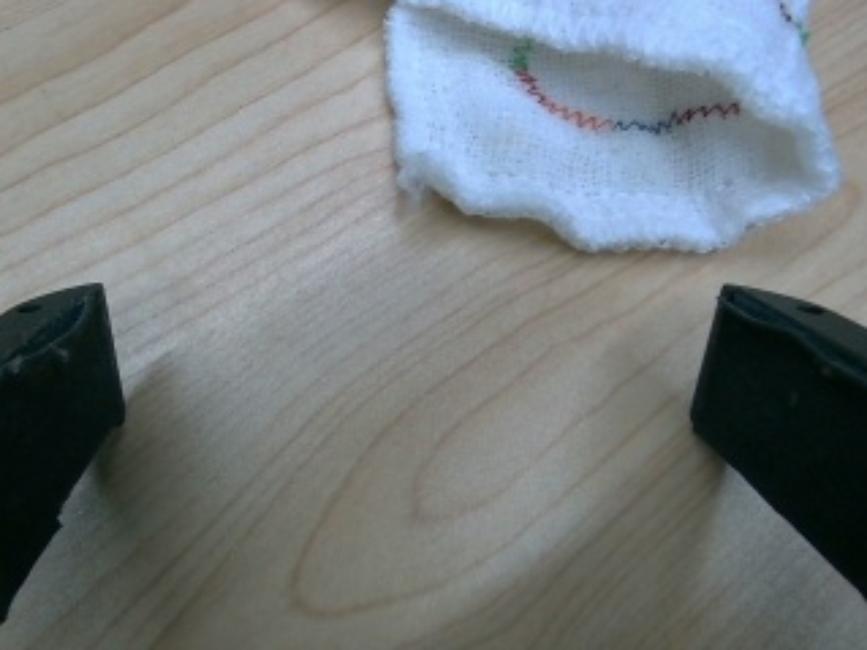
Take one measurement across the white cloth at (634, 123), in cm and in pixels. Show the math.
True span ≈ 7.0 cm
Edges: (398, 123), (824, 123)
Span in the image = 824 - 398 = 426 px
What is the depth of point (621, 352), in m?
0.098
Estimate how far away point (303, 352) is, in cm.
9.8
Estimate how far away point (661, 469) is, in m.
0.090
